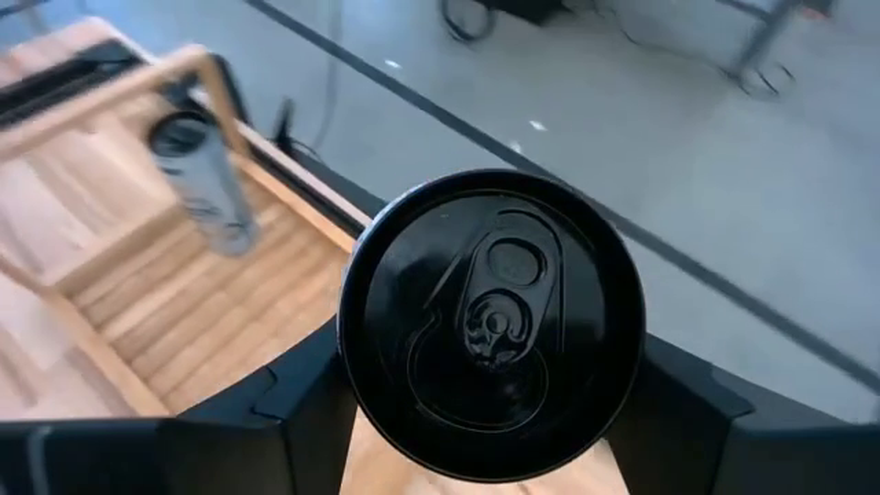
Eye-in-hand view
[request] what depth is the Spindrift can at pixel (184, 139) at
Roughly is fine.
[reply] 37 centimeters
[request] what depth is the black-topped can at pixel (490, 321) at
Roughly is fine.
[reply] 9 centimeters
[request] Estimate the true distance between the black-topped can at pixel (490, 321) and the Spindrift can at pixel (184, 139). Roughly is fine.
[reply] 38 centimeters
